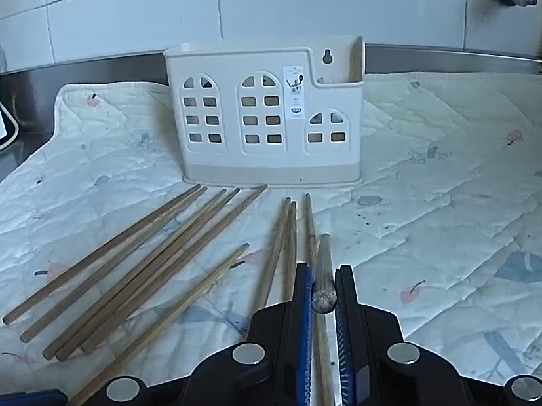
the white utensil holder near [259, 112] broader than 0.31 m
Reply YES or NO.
NO
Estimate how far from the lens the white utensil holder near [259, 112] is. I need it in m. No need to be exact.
About 0.38 m.
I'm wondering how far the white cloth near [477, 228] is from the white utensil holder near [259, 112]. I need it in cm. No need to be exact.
Around 23 cm.
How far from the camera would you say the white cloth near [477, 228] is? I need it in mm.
Looks like 338 mm.
